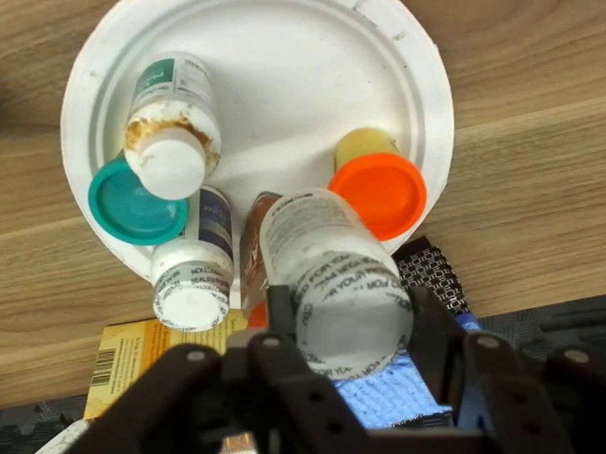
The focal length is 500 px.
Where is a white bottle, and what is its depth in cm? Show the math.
Pixel: (172, 129)
Opposite edges: (128, 119), (219, 132)
Apparent span = √((219 - 128)² + (132 - 119)²) = 92 px
Real span ≈ 3.8 cm
Distance from the camera = focal length × real span / apparent span = 500 × 3.8 / 92 = 20.7 cm
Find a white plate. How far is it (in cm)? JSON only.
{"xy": [325, 66], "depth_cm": 27.2}
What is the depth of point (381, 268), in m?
0.16
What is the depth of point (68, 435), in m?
0.33
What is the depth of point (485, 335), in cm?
12.9
